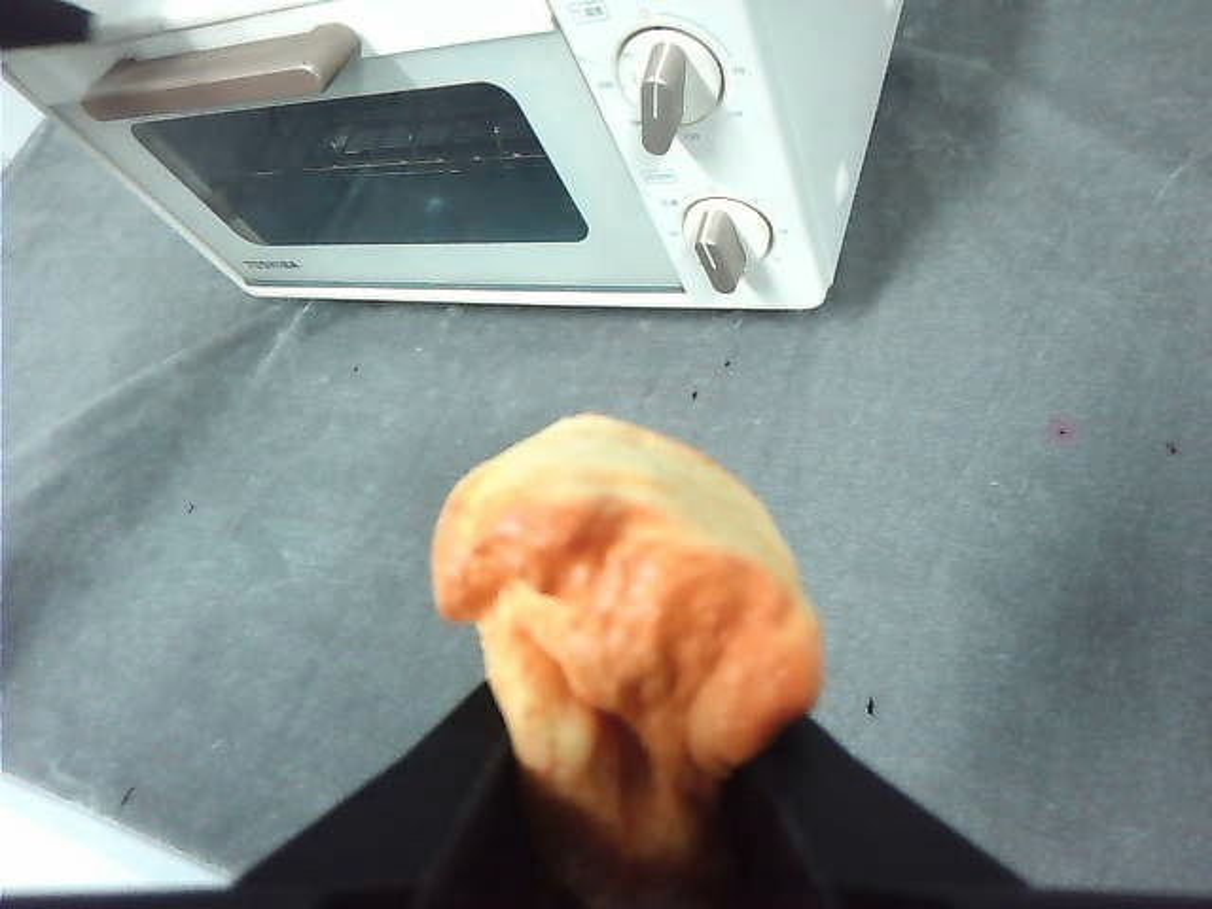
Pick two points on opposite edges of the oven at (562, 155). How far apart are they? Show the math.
True size ≈ 37.9 cm
Edge pixels: (99, 155), (864, 155)
Size in pixels = 864 - 99 = 765 px
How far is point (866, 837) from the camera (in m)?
0.072
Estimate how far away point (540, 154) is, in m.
0.343
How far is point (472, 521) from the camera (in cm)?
8.7
